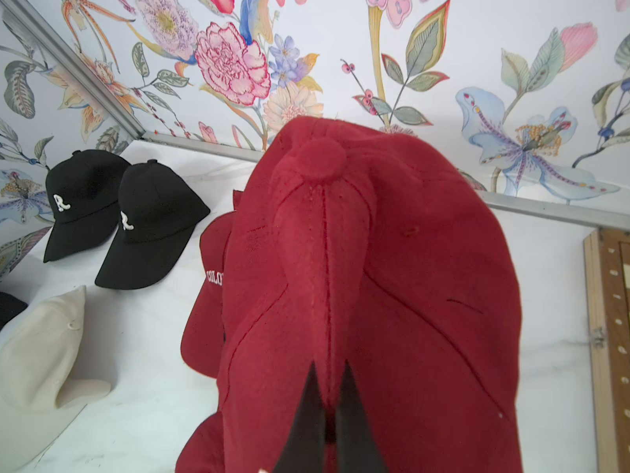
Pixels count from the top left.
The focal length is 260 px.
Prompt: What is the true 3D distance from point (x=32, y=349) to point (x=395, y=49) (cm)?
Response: 56.9 cm

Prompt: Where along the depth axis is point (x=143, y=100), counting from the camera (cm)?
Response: 63.8 cm

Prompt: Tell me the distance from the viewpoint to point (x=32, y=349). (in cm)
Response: 35.1 cm

